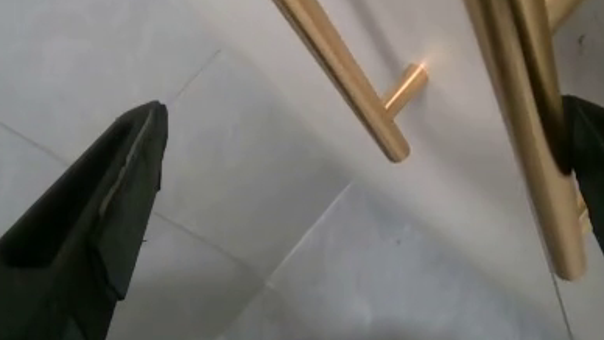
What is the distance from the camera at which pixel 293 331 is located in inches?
33.62

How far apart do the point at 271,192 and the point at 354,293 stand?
0.21m

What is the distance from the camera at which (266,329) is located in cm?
88.5

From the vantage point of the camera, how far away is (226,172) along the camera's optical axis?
2.415 feet

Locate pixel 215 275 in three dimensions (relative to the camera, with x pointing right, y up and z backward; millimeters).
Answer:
(-134, -163, -823)

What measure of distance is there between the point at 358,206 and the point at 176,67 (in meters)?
0.40

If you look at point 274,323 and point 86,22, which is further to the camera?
point 274,323

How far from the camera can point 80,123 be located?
585 mm

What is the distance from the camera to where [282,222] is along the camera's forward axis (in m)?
0.85

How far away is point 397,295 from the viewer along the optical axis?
0.79 metres

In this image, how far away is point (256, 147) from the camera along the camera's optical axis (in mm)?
738

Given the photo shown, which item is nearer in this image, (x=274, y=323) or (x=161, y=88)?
(x=161, y=88)

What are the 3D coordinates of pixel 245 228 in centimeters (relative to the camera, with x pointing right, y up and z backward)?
(-8.8, -9.0, -81.4)

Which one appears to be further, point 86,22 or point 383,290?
point 383,290

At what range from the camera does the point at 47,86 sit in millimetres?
545

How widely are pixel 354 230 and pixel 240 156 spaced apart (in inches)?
9.65

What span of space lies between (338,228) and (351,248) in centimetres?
4.0

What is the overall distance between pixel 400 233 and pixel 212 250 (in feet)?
0.98

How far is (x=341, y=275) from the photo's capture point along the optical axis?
84.9 centimetres

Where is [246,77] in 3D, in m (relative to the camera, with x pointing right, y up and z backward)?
(-0.072, 0.121, -0.664)

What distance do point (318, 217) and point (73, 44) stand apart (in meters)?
0.49
